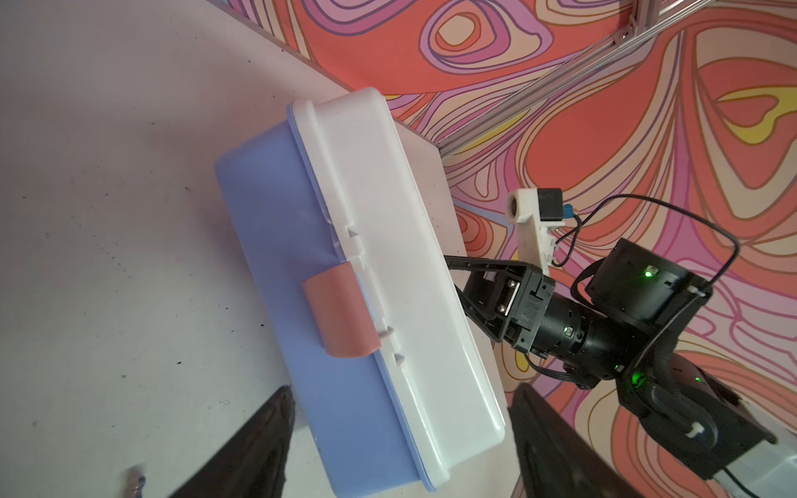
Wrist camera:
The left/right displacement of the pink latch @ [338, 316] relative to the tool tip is 3 centimeters to the left.
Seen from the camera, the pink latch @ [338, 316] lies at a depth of 16 centimeters.
